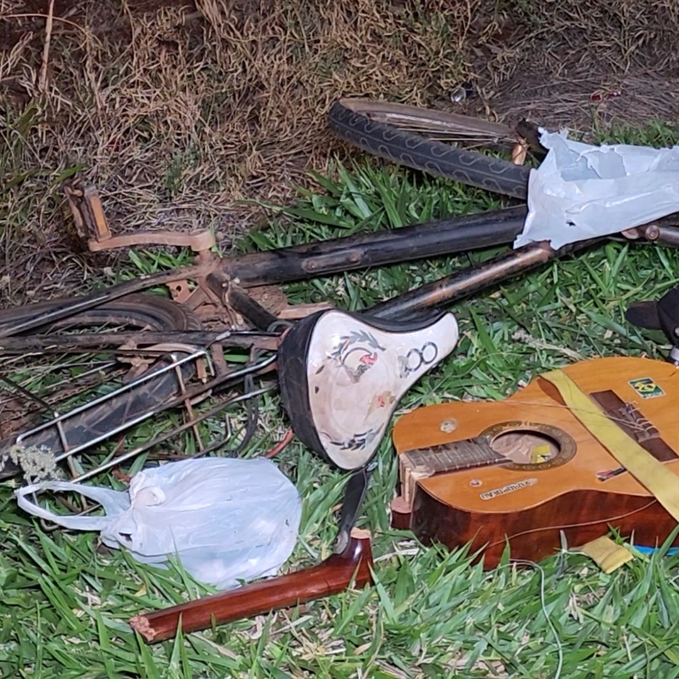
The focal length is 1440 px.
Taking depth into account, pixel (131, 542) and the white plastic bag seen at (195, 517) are 0.09 meters apart.
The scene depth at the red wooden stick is 1.76 meters.
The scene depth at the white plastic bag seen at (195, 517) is 1.85 meters.
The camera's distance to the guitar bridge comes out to 1.93 meters.
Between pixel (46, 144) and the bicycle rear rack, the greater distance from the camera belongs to pixel (46, 144).
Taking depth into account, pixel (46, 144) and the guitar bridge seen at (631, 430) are 1.15 meters apart.
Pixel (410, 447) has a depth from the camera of 1.90 meters.
